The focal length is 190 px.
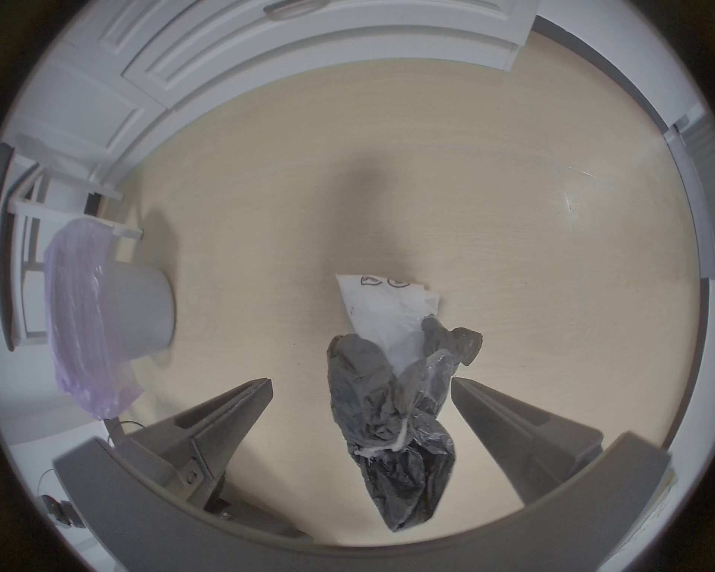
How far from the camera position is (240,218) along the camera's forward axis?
265 millimetres

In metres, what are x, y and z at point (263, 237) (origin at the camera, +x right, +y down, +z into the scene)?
(-0.136, -0.071, 0.257)

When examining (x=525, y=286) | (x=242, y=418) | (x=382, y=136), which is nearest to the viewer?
(x=242, y=418)

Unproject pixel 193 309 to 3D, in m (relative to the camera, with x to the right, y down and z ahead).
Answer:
(-0.291, 0.040, 0.275)

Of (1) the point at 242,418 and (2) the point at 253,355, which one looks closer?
(1) the point at 242,418

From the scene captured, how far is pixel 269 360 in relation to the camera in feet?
0.818

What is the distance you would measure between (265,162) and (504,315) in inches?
16.46

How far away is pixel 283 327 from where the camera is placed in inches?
9.76

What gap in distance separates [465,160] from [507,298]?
19.7 centimetres

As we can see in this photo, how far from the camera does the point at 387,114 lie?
0.779ft

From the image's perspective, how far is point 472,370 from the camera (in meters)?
0.212

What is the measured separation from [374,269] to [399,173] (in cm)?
13.5

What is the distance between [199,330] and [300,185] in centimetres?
29.4

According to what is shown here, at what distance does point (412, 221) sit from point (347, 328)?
0.155 m

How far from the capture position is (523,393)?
0.653 feet

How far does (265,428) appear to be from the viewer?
248mm

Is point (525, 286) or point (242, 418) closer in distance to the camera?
point (242, 418)

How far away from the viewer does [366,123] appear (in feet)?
0.792

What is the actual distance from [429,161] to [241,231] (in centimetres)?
29.3

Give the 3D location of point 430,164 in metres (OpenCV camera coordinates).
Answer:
(0.099, -0.166, 0.227)

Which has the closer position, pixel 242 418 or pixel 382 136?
pixel 242 418

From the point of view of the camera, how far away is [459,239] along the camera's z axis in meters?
0.219

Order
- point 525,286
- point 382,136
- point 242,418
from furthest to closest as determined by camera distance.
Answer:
1. point 382,136
2. point 525,286
3. point 242,418
